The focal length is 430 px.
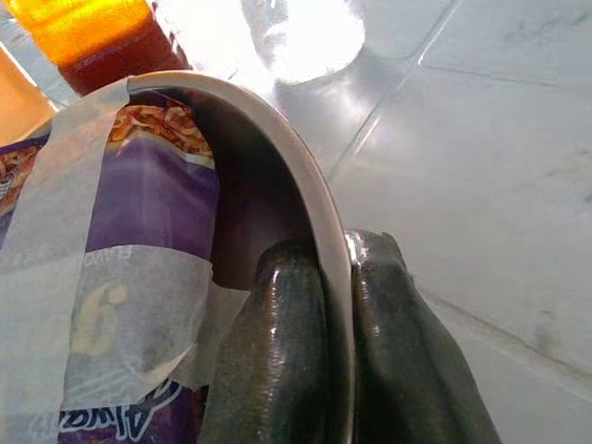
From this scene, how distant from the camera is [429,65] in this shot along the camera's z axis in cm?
18.0

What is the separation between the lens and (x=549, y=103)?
0.478 ft

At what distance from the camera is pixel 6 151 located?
0.439ft

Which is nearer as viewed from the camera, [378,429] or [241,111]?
[378,429]

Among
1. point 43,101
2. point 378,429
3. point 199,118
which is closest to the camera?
point 378,429

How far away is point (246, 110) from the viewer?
0.109 m

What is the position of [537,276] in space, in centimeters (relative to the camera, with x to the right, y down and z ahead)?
(6.4, 1.4, 11.4)

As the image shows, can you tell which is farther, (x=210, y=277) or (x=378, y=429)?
(x=210, y=277)

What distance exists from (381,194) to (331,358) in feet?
0.288

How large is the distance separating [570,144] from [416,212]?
5.1cm

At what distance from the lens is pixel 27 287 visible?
10.4 centimetres

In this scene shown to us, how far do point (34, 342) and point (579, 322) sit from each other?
12.9 cm

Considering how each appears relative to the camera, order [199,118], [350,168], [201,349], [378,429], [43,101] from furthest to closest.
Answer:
[43,101], [350,168], [199,118], [201,349], [378,429]

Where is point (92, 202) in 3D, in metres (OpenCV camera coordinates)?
(-0.050, -0.005, 0.104)

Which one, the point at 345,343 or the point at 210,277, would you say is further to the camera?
the point at 210,277

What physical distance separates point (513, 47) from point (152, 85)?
0.452 feet

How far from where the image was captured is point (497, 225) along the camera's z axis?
12.6 cm

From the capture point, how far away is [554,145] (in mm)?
135

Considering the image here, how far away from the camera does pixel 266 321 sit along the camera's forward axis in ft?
0.212

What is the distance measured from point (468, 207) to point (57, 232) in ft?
0.382

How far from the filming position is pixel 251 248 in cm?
11.7

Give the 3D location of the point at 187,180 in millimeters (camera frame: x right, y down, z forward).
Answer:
(-28, -11, 107)
